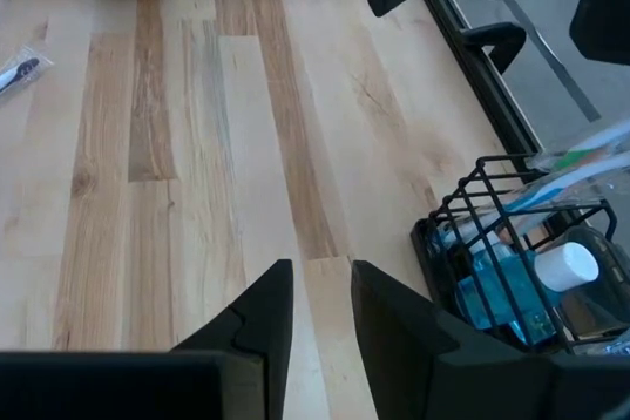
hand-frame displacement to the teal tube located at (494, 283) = right by 5 inches; down by 3 inches; forward by 4 inches
